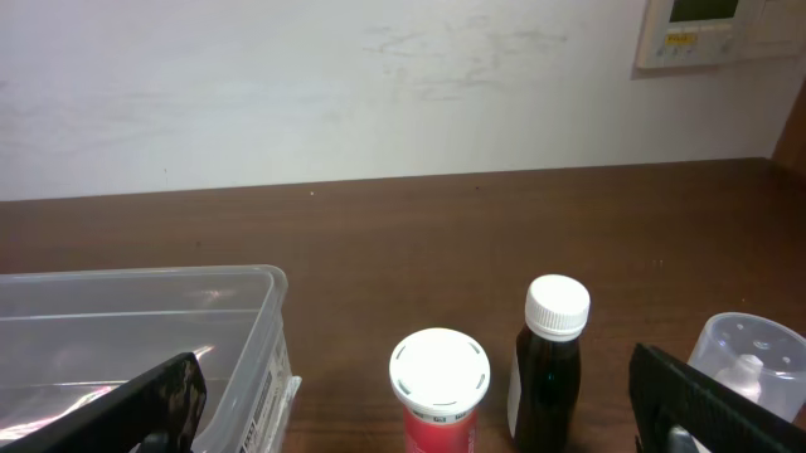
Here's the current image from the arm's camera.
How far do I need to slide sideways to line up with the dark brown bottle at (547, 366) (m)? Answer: Right 0.075 metres
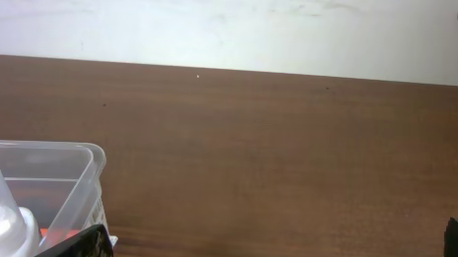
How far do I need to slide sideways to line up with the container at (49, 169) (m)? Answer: Left 0.168 metres
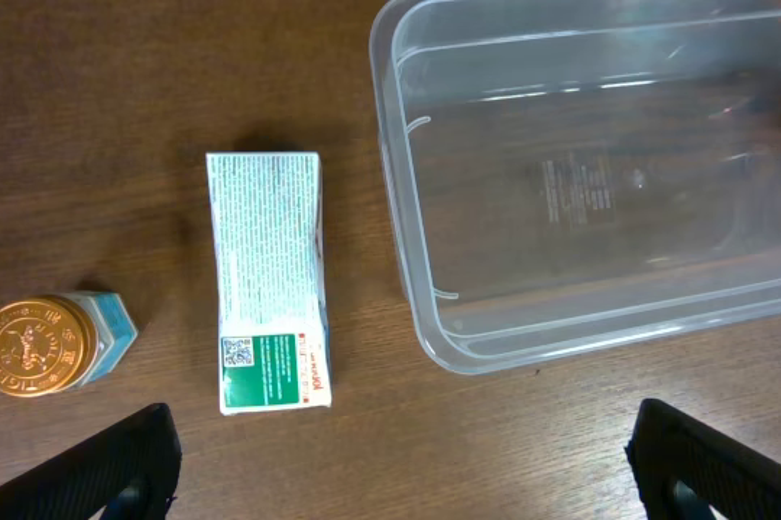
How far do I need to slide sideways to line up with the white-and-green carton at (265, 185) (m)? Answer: Left 0.065 metres
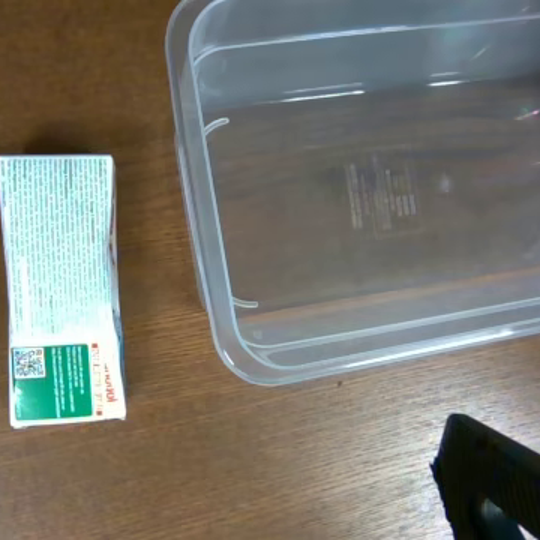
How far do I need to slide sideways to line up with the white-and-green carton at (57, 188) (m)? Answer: Left 0.065 metres
